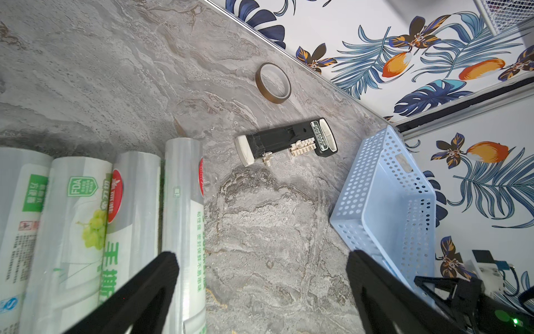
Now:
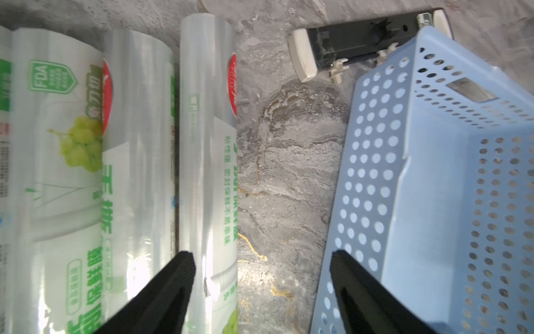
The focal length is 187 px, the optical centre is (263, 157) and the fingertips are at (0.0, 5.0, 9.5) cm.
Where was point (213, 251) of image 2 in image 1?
[189, 299]
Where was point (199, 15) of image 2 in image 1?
[180, 138]
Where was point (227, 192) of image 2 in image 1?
[199, 251]
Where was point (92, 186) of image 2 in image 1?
[97, 261]
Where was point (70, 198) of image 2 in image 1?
[84, 272]
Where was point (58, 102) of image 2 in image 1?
[85, 202]
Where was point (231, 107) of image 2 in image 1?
[201, 192]
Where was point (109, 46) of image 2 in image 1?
[119, 159]
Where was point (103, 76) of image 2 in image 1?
[115, 180]
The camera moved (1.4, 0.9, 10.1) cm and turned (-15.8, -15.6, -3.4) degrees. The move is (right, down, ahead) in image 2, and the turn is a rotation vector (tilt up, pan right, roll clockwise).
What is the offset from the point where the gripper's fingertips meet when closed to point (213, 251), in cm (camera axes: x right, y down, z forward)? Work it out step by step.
In image 1: (189, 299)
Lens distortion: small
Corrected for the turn = (189, 299) rotated by (15.8, 15.6, 3.4) degrees = (244, 222)
Disparity in x = 244 − 213 = 31 px
Pixels from centre = 244 − 263 = -19 px
Depth = (focal length × move right − pixels from centre × move ahead) / disparity = (187 × 1.4 − (-19) × 10.1) / 31 = (261.8 − (-191.9)) / 31 = 453.7 / 31 = 14.6 cm
Right of the camera ≈ -3.9 cm
Down from the camera ≈ 6.9 cm
From the fingertips = (right, down, depth) − fingertips = (-3.9, 6.9, 14.6) − (0.0, 5.0, 9.5) = (-3.9, 1.9, 5.1) cm
Would closing now pinch that exact spot? no
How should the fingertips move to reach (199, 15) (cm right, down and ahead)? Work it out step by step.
In image 1: (180, 138)
Lens distortion: small, but non-square pixels can throw off triangulation
Estimated depth ≈ 14.5 cm
Right of the camera ≈ -4.9 cm
Down from the camera ≈ -10.3 cm
From the fingertips = (right, down, depth) − fingertips = (-4.9, -10.3, 14.5) − (0.0, 5.0, 9.5) = (-4.9, -15.3, 5.0) cm
Would closing now pinch that exact spot? no
